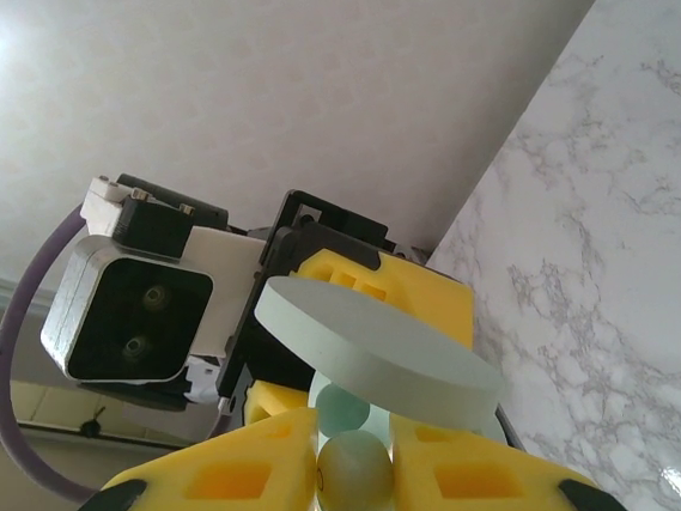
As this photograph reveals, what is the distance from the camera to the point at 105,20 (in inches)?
21.76

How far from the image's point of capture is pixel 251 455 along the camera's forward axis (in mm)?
72

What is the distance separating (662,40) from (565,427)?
40.6cm

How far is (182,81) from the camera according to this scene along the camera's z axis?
60.4 cm

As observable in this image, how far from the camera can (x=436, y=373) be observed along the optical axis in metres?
0.079

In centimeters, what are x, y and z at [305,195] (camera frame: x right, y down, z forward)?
(-1.4, -2.4, 19.0)

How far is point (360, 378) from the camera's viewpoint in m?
0.078

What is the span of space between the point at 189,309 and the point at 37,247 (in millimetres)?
649

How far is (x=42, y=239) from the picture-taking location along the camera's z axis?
682mm

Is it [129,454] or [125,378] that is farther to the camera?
[129,454]

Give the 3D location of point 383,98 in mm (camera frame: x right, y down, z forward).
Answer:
(61, -223, 667)

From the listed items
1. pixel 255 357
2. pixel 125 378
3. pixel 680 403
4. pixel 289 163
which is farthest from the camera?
pixel 289 163

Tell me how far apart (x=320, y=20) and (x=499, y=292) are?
41.1 centimetres

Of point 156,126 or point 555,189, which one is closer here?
point 555,189

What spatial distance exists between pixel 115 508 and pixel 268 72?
0.625m

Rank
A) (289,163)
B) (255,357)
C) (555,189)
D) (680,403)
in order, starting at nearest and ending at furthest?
(255,357) → (680,403) → (555,189) → (289,163)

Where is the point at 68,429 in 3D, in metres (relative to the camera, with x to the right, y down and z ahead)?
(-1.714, 1.096, 3.012)

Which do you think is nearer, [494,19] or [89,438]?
[494,19]

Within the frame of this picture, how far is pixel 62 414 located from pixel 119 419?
1.102 ft

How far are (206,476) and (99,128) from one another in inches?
25.57

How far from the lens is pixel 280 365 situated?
7.28 inches

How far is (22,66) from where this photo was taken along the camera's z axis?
56.3 cm

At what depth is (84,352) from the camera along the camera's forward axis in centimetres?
14.2
